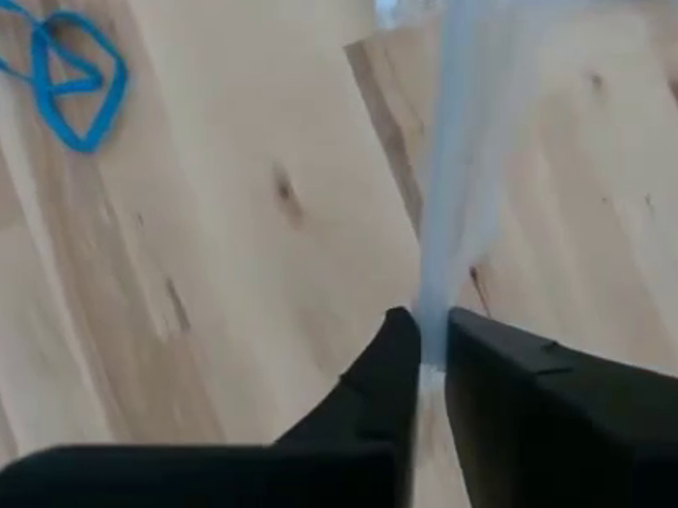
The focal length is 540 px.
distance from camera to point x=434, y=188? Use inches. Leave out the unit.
9.6
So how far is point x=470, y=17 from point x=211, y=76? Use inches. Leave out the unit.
5.0
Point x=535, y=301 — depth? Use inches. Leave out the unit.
9.4
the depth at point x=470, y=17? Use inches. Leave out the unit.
9.5
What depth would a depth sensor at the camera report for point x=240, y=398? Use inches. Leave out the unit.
10.2
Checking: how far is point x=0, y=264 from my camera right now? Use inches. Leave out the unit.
10.9
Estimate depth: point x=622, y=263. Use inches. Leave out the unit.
9.1
